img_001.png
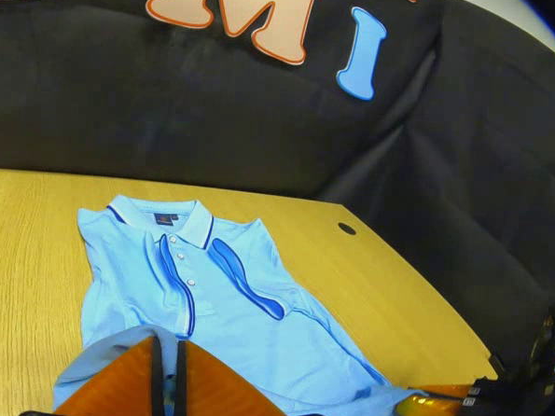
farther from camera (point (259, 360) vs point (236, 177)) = point (236, 177)
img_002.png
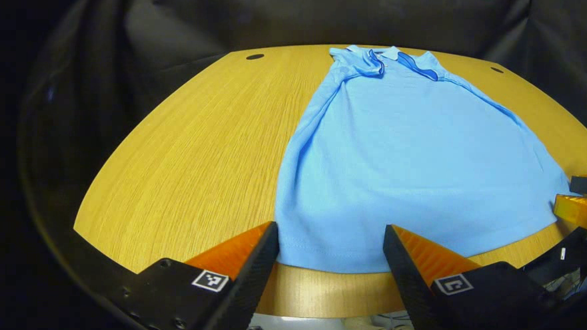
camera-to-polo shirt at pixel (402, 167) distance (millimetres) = 179
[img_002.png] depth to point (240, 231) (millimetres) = 161
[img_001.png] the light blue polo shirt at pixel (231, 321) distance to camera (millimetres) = 280
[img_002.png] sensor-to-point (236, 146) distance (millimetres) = 239
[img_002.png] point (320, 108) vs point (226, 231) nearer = point (226, 231)
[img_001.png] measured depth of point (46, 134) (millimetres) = 337
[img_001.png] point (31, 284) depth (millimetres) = 195
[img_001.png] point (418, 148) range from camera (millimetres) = 906
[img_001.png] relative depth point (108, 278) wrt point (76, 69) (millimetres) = -72
